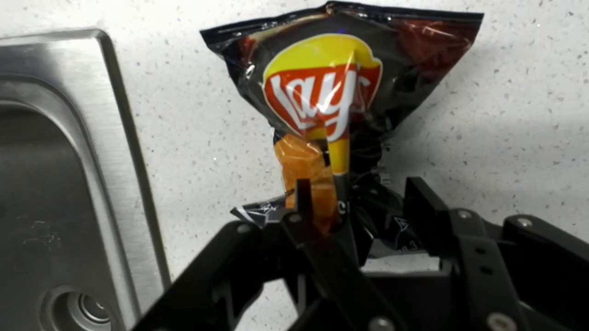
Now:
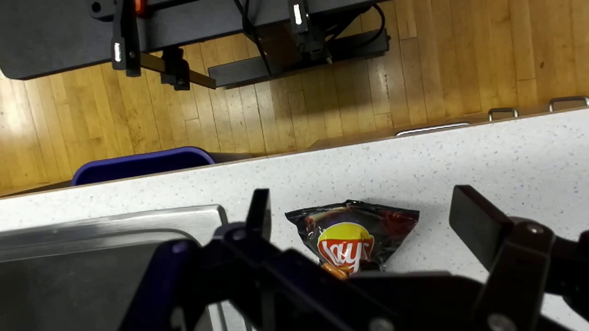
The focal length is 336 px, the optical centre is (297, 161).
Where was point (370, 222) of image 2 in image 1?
[376, 37]
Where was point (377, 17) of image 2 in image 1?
out of view
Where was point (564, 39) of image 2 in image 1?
out of view
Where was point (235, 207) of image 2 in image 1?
[131, 35]
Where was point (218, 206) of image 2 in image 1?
[99, 32]
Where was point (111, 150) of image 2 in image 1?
hidden
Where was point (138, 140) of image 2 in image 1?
hidden
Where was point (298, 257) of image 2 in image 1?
on the gripper
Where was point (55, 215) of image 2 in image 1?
out of view
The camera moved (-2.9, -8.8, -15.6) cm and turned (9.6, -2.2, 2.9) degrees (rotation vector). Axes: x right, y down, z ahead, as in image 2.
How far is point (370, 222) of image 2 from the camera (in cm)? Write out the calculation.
Same point in image 1: (376, 37)
Lens distortion: small
With the camera's turn undone = (376, 37) rotated by (-9.6, 2.2, -2.9) degrees = (381, 93)
Shift in y = 93 - 222 = -129 px
Pixels from centre = 93 - 161 = -68 px
Depth = (focal length * move down - pixels from centre * move ahead) / shift = (336 * (-8.8) - (-68) * (-15.6)) / (-129) = (-2956.8 - 1060.8) / (-129) = -4017.6 / (-129) = 31.1 cm
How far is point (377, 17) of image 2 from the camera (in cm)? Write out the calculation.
Same point in image 1: out of view, so can't triangulate
Estimated depth: about 114.3 cm
